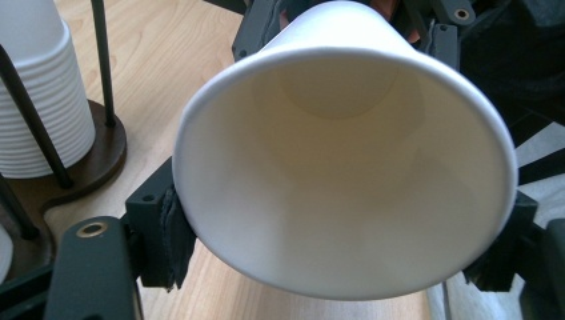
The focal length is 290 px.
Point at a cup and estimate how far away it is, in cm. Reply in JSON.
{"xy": [343, 154], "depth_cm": 10.4}
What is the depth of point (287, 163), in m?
0.102
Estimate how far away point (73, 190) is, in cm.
19.9
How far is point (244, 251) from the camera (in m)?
0.082
